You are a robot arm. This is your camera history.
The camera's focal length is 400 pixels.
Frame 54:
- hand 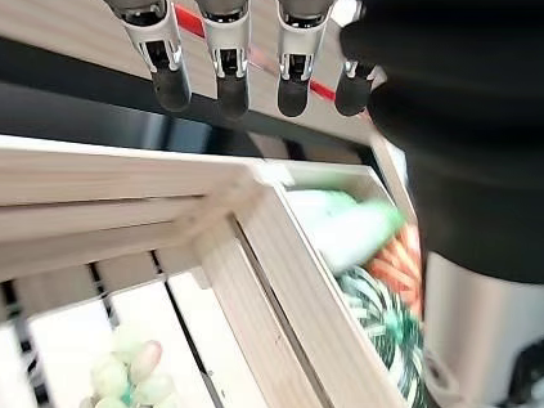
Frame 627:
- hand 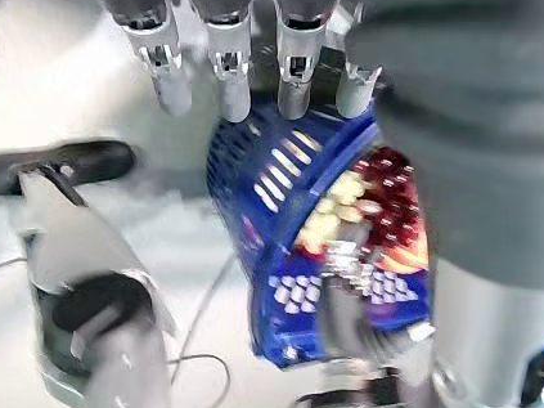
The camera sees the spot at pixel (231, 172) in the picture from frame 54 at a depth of 355 mm.
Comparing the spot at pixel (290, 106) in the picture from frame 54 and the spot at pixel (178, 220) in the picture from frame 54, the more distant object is the spot at pixel (178, 220) in the picture from frame 54.
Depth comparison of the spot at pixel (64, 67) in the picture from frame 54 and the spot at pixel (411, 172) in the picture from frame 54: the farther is the spot at pixel (64, 67) in the picture from frame 54.
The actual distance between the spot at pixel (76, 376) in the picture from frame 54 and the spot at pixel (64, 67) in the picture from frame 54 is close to 207 mm.
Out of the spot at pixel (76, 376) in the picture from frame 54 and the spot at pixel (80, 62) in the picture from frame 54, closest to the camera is the spot at pixel (80, 62) in the picture from frame 54.
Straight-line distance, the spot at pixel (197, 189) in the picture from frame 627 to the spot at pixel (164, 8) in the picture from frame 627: 570 mm.
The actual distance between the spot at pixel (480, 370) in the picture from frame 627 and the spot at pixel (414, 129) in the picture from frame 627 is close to 113 mm.
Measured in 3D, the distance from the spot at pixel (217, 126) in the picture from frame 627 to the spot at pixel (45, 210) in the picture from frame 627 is 249 mm.
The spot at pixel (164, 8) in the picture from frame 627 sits 133 mm from the camera.
